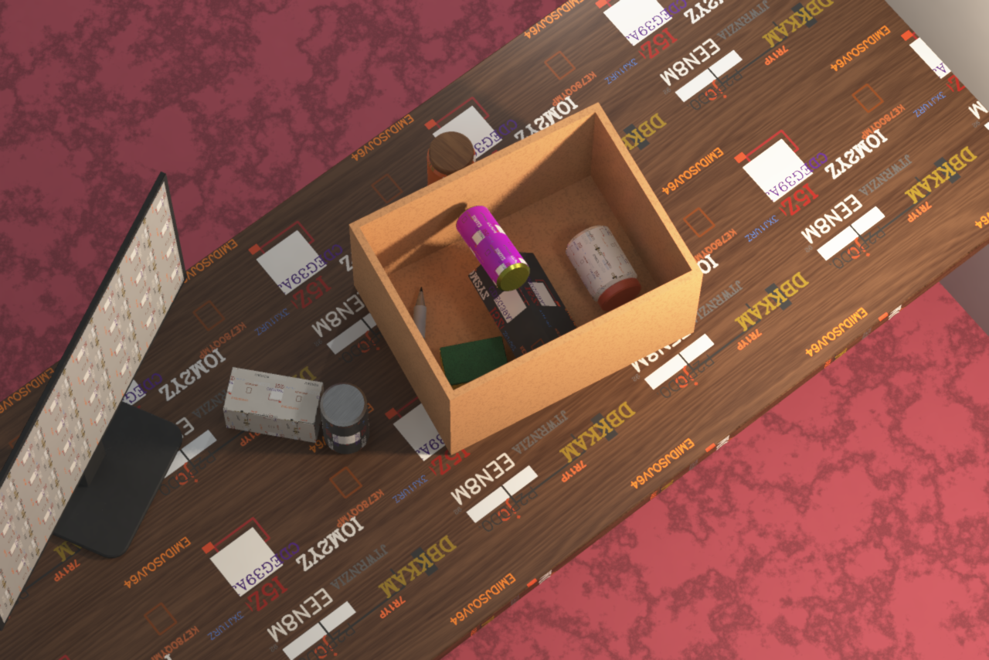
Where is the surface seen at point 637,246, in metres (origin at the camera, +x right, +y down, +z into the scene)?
(0.208, -0.123, 4.973)

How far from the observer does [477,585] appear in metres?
4.80

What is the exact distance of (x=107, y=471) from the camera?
4851 mm

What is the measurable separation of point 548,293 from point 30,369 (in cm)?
110.1

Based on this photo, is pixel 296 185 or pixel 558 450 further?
pixel 296 185

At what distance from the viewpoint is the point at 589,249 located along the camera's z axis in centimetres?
491.5

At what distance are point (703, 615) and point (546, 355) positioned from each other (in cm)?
89.4

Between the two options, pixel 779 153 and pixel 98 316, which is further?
pixel 779 153

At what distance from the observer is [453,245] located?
499.3 cm

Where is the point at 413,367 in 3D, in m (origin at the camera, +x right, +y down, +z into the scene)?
(-0.114, 0.053, 4.820)

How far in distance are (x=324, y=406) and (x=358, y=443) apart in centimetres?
10.2

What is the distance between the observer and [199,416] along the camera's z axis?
489.3 cm

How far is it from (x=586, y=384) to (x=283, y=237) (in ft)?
1.64

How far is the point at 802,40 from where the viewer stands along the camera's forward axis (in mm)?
5125

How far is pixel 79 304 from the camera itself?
5646mm

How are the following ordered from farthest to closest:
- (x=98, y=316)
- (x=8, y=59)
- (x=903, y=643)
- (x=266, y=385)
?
(x=8, y=59) > (x=903, y=643) > (x=266, y=385) > (x=98, y=316)

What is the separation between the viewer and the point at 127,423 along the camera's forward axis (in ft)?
16.00
